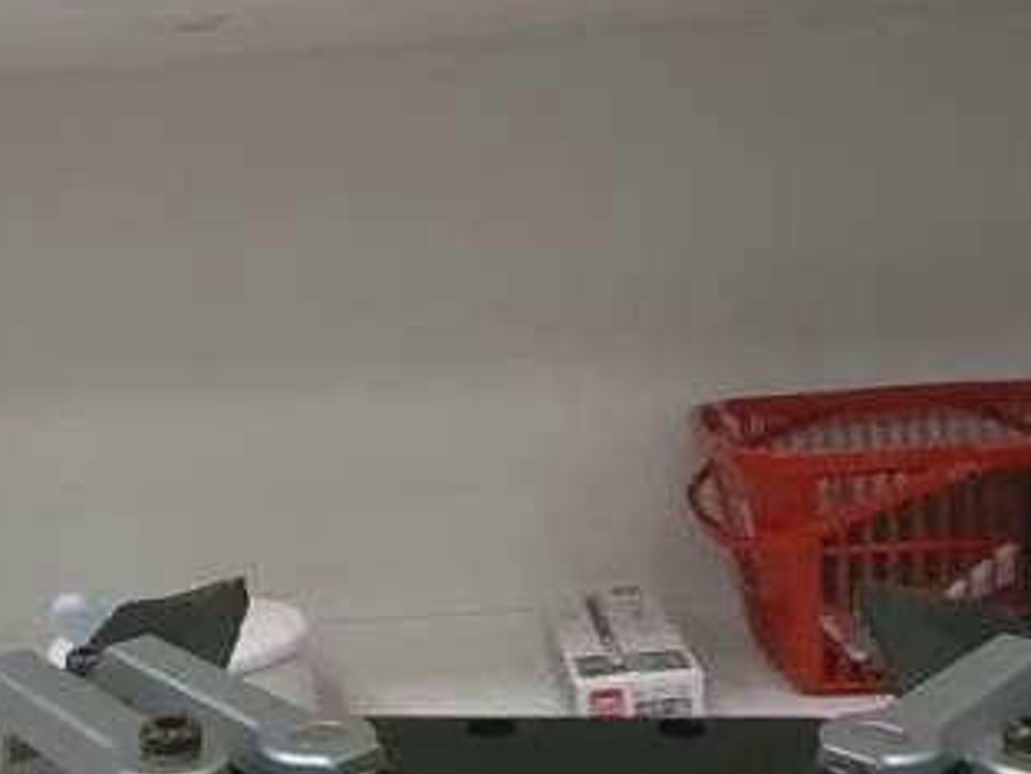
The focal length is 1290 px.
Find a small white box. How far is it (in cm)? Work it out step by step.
Location: (627, 663)
Endpoints: (558, 652), (690, 652)
Size in pixels = 690 - 558 = 132 px
Real size ≈ 6.1 cm
Distance from the camera = focal length · real size / size in pixels = 1290 · 6.1 / 132 = 59.6 cm
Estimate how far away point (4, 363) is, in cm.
74.2
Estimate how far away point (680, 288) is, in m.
0.732
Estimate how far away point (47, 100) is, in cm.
73.1
